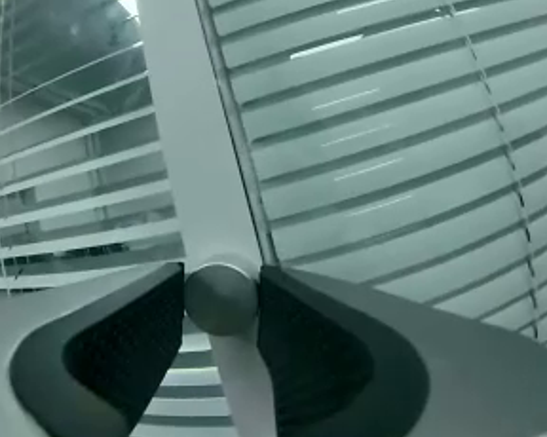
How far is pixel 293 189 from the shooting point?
0.477ft

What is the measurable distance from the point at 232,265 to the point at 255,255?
0.016 metres

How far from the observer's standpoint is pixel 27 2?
13.9 cm

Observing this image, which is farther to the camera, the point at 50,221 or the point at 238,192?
the point at 50,221

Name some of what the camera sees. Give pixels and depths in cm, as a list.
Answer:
- mullion (173,38): 11.2 cm
- glazed blinds (475,95): 13.5 cm

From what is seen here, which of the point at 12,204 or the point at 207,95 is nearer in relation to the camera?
the point at 207,95

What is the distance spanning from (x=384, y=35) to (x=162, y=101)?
12.4 centimetres

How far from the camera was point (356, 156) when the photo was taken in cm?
14.2

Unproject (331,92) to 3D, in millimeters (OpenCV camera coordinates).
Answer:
(32, -64, 138)

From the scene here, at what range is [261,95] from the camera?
0.140m

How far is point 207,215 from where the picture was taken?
0.412ft

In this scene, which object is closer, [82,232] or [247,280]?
[247,280]

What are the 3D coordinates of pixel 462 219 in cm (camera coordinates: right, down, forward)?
(9.9, 0.5, 14.4)

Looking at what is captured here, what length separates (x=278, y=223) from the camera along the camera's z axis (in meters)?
0.147

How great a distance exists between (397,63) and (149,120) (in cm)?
14.7

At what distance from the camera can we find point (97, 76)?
0.490ft

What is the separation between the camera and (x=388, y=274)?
148 millimetres

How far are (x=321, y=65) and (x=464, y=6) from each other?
10.0 cm
